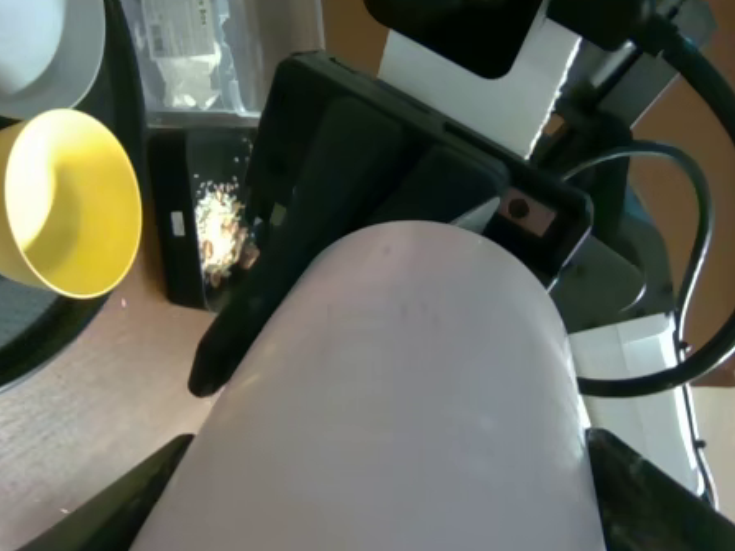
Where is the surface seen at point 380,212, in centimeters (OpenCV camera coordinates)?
(0.3, -1.5, 12.7)

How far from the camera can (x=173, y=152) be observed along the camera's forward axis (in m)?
0.501

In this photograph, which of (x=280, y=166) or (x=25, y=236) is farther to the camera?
(x=25, y=236)

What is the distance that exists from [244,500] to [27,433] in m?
0.380

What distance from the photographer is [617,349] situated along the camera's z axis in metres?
0.260

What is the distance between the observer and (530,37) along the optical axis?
0.126 m

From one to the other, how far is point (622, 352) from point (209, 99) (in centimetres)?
39.9

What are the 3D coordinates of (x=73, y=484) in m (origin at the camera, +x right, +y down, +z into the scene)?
(-0.220, 0.157, 0.410)

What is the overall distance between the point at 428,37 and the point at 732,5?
871mm

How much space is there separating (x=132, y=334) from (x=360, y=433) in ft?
1.506

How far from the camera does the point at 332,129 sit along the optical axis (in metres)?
0.130

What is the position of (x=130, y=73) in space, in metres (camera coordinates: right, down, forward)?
(-0.197, -0.169, 0.452)

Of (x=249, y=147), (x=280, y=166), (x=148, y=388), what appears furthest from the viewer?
(x=249, y=147)

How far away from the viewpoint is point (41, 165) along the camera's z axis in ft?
1.233

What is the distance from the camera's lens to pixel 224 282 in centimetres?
64.2

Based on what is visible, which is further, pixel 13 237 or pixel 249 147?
pixel 249 147

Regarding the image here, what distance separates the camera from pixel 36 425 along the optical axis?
1.239ft

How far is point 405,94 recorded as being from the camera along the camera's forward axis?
0.489 feet

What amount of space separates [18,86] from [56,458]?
0.258 metres

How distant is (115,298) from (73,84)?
17.0 cm

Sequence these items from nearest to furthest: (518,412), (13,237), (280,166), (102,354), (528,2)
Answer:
1. (518,412)
2. (528,2)
3. (280,166)
4. (13,237)
5. (102,354)

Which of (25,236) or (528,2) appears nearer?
(528,2)

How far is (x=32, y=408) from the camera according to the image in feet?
1.224
